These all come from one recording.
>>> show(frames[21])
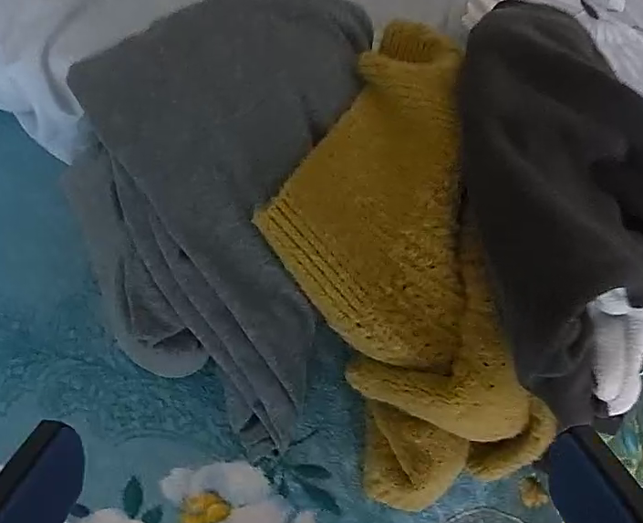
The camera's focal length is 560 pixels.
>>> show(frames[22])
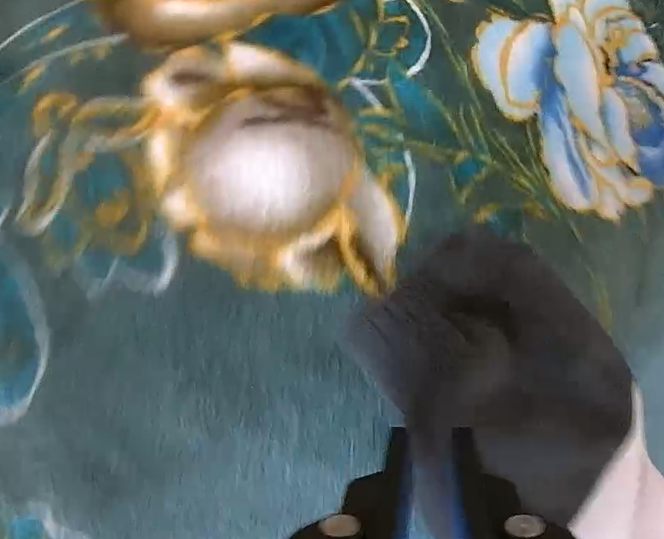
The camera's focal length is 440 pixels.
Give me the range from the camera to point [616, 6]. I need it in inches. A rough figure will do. 10
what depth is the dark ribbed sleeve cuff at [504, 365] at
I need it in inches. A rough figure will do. 7
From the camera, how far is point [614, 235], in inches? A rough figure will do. 9
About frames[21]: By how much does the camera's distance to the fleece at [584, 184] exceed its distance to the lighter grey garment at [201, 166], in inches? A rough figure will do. 2
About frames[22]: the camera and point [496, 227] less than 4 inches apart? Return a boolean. False
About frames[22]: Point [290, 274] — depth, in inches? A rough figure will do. 7
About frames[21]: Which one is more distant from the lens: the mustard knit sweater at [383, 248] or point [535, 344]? mustard knit sweater at [383, 248]
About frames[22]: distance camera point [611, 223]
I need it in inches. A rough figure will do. 9
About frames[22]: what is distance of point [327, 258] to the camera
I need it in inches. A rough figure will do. 7
